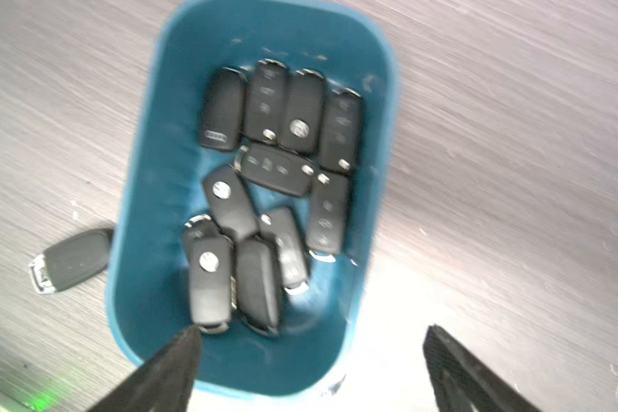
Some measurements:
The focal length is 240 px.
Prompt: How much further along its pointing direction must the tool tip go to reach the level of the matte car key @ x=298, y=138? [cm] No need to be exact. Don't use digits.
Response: Fourteen centimetres

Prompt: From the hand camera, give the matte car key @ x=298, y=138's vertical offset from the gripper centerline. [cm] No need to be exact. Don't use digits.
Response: Four centimetres up

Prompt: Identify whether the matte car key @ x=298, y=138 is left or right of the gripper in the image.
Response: Left

